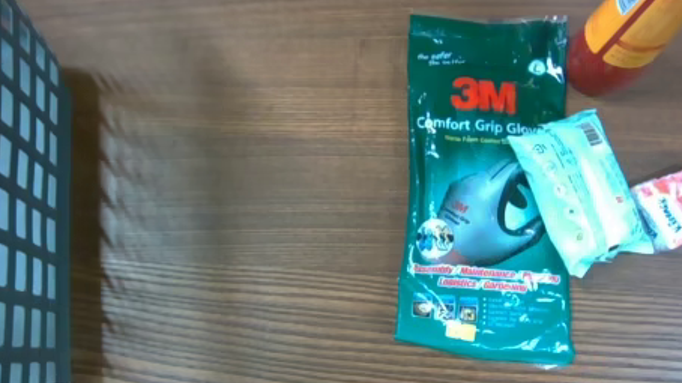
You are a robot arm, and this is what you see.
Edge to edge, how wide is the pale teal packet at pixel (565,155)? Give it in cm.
about 7.2 centimeters
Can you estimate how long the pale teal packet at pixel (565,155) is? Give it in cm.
about 11.6 centimeters
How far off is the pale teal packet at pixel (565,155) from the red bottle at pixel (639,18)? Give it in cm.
about 10.3 centimeters
